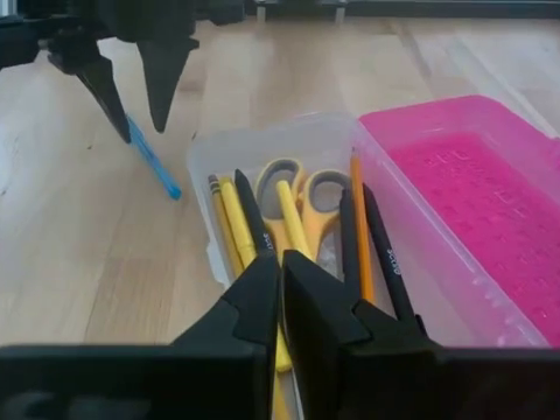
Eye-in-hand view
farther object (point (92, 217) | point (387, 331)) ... point (92, 217)
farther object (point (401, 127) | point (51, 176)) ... point (401, 127)
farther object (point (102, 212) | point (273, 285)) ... point (102, 212)
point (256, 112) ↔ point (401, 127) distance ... 13.2 cm
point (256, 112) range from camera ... 36.5 cm
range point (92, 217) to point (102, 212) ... 0.7 cm
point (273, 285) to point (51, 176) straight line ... 27.6 cm
